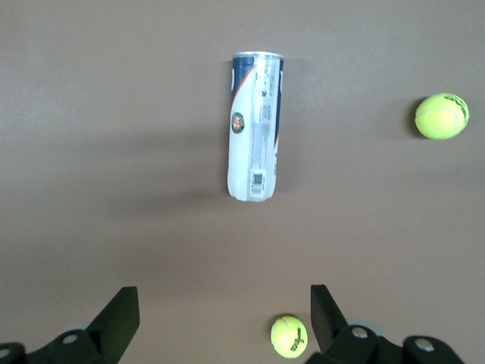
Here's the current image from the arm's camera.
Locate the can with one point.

(257,126)

